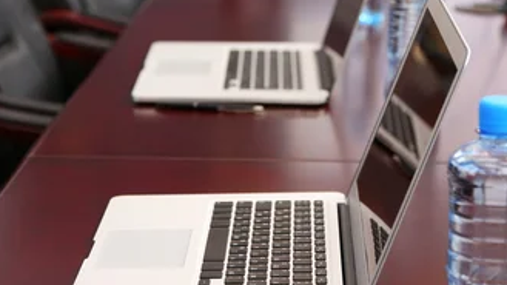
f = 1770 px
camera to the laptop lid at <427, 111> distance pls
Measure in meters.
Approximately 1.38m.

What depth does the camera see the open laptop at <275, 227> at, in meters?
Maybe 1.53m.

